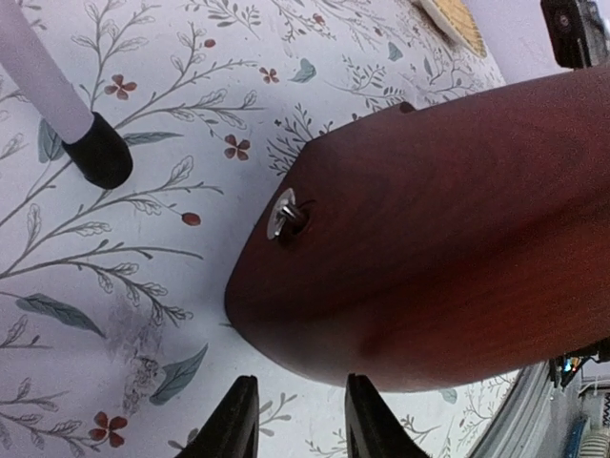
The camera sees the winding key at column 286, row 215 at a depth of 11.3 cm.
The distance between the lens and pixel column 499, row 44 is 56.1 cm.
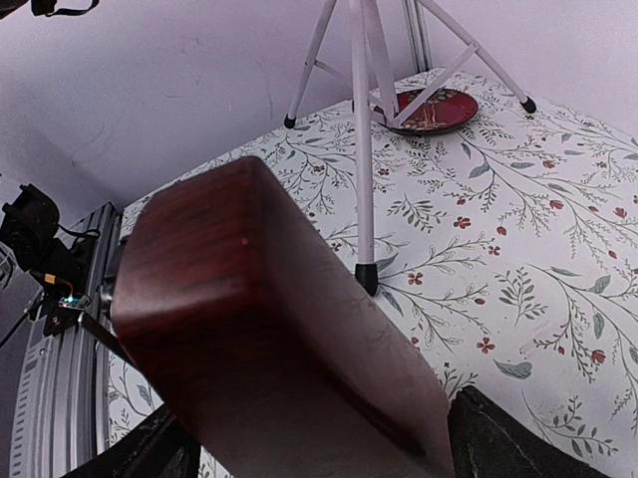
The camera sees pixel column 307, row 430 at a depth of 5.6 cm.
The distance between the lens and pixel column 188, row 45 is 49.7 cm.
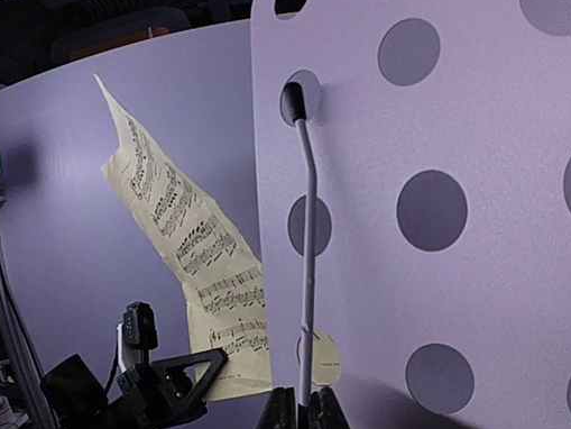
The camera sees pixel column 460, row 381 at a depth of 7.9 cm.
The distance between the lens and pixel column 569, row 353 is 6.0 cm.
